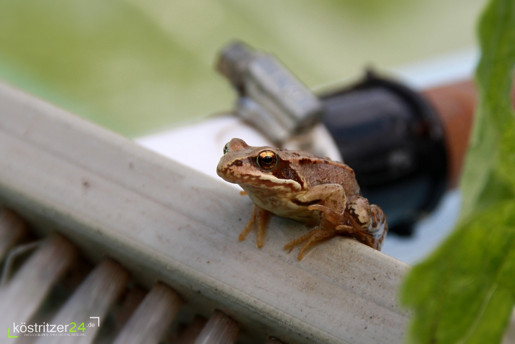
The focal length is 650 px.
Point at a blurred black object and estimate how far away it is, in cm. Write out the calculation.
Position in the image: (390, 147)
Edge pixels: (357, 84), (424, 214)
Size in pixels = √((424 − 357)² + (214 − 84)²) = 146 px
Real size ≈ 4.2 cm
Depth = focal length × real size ÷ size in pixels = 650 × 4.2 ÷ 146 = 18.7 cm
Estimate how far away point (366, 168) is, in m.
0.182
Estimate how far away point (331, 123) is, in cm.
18.6
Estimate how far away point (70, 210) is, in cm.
11.7
